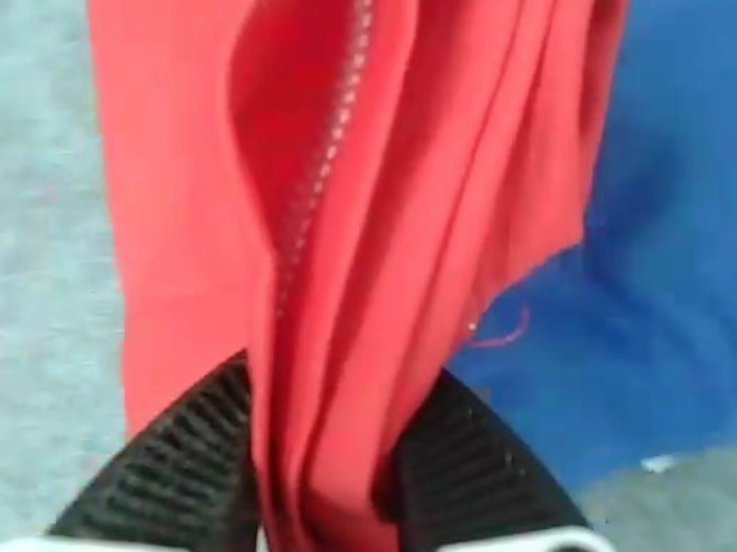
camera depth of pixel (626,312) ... 20.3 cm
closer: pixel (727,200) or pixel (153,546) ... pixel (153,546)
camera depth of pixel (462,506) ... 8.9 cm
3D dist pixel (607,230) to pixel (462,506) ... 13.3 cm
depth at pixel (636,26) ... 18.3 cm
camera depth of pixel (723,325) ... 20.0 cm
